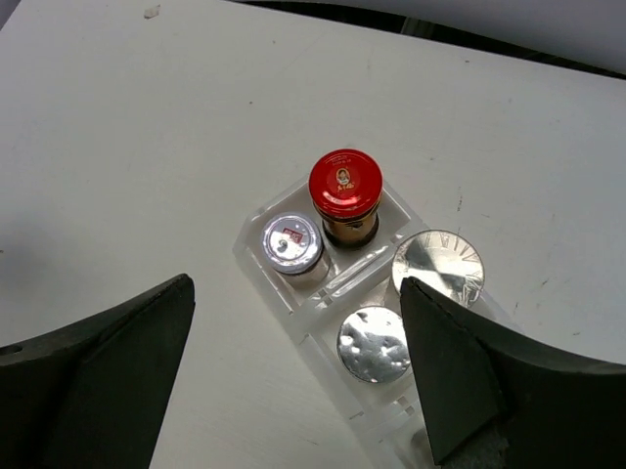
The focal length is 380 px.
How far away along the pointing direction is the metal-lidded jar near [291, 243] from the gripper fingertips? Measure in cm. Approx. 15.3 cm.
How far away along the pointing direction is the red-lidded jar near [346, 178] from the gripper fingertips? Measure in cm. Approx. 17.7 cm.
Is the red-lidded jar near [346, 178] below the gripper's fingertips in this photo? No.
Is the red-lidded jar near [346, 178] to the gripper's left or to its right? Right.
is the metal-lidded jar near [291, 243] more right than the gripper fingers No.
